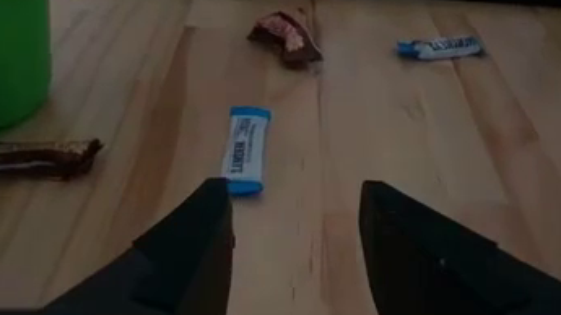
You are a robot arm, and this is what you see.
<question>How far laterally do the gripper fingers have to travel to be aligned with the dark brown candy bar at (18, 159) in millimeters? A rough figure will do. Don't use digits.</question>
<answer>Left one hundred seventy-nine millimetres.</answer>
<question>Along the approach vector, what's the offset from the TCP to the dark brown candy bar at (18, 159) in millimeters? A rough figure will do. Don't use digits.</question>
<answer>Two hundred forty-one millimetres.</answer>
